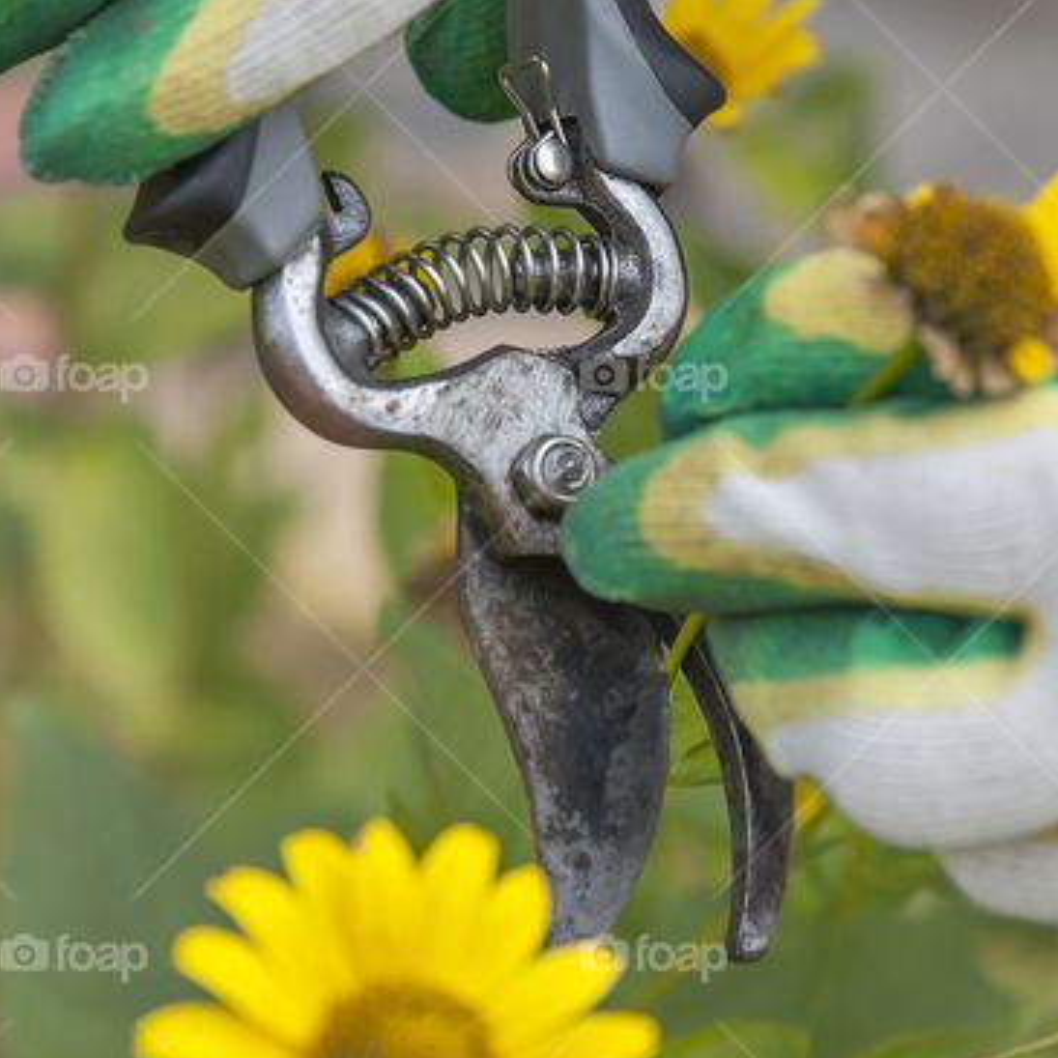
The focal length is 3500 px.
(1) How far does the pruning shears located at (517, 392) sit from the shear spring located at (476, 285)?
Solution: 0.6 inches
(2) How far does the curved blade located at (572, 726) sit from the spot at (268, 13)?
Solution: 4.0 inches
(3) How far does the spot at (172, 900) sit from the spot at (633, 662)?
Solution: 5.1 inches
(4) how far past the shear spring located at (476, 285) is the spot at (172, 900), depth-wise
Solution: 3.8 inches
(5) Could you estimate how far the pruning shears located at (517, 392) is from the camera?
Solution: 18.7 inches
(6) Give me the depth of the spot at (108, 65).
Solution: 18.0 inches
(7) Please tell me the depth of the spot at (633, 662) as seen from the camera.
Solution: 18.6 inches
